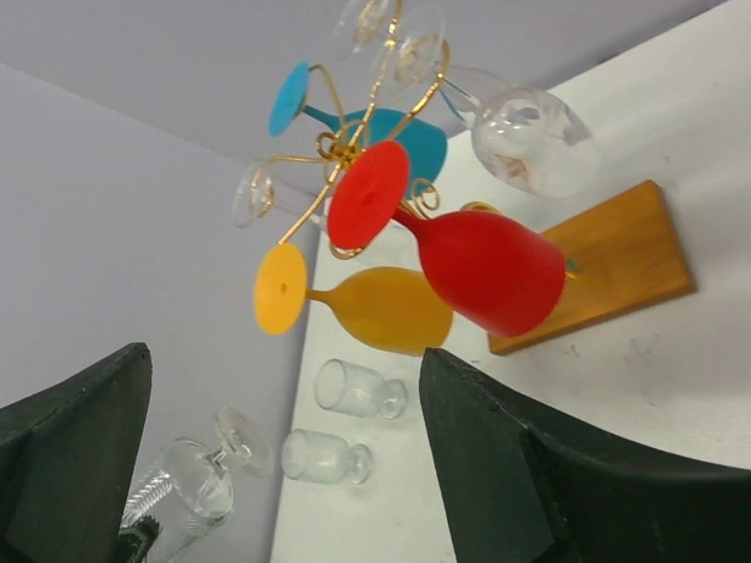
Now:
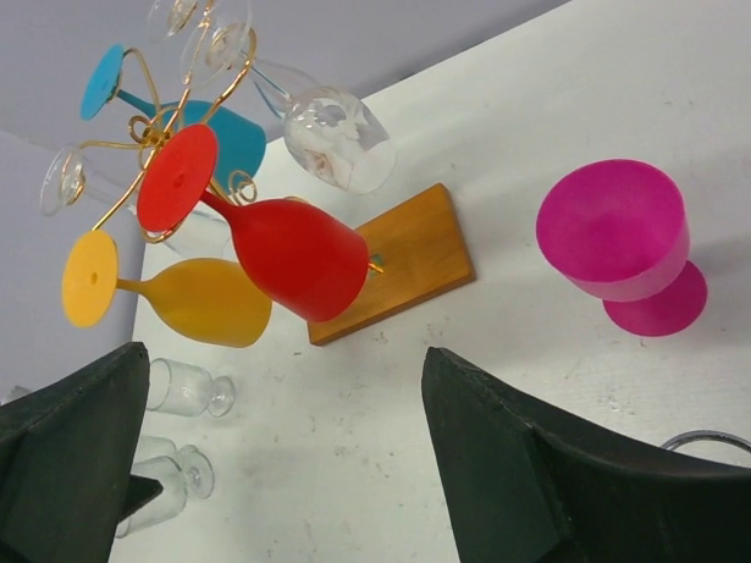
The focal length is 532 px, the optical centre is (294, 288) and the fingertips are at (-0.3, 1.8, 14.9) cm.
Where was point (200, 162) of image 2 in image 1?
[390, 180]
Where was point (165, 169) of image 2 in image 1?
[353, 186]
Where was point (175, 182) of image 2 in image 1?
[363, 200]
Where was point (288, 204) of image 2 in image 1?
[478, 216]
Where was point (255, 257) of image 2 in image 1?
[441, 270]
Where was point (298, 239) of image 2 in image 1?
[489, 253]
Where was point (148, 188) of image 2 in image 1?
[336, 205]
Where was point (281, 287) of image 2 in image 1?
[468, 301]
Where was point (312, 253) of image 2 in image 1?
[503, 267]
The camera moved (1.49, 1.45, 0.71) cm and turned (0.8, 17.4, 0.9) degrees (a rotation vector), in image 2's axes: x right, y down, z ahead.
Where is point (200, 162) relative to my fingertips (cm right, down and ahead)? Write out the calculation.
Match in image 1: (390, 180)
Lens distortion: small
Corrected for the turn = (390, 180) rotated by (-0.8, -17.4, -0.9) degrees = (225, 188)
Shift in y = 188 - 162 = 26 px
Pixels from centre = 188 - 288 = -100 px
Depth = (focal length × move down - pixels from centre × move ahead) / shift = (532 × 1.45 - (-100) × 0.71) / 26 = (771.4 - (-71)) / 26 = 842.4 / 26 = 32.4 cm
Right of the camera = (x - centre x) × depth / focal length = (200 - 294) × 32.4 / 532 = -5.7 cm
Down from the camera = (y - centre y) × depth / focal length = (162 - 288) × 32.4 / 532 = -7.7 cm
Offset = (right, down, depth) - fingertips = (-5.7, -7.7, 32.4) - (-0.3, 1.8, 14.9) = (-5.4, -9.5, 17.5) cm
Between the fingers? no
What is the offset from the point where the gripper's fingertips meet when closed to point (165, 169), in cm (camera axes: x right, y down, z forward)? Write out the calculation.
Match in image 1: (353, 186)
Lens distortion: small
Corrected for the turn = (353, 186) rotated by (-0.8, -17.4, -0.9) degrees = (188, 193)
Shift in y = 193 - 169 = 24 px
Pixels from centre = 193 - 288 = -95 px
Depth = (focal length × move down - pixels from centre × move ahead) / shift = (532 × 1.45 - (-95) × 0.71) / 24 = (771.4 - (-67.45)) / 24 = 838.85 / 24 = 35.0 cm
Right of the camera = (x - centre x) × depth / focal length = (165 - 294) × 35.0 / 532 = -8.5 cm
Down from the camera = (y - centre y) × depth / focal length = (169 - 288) × 35.0 / 532 = -7.8 cm
Offset = (right, down, depth) - fingertips = (-8.5, -7.8, 35.0) - (-0.3, 1.8, 14.9) = (-8.2, -9.6, 20.1) cm
Between the fingers? no
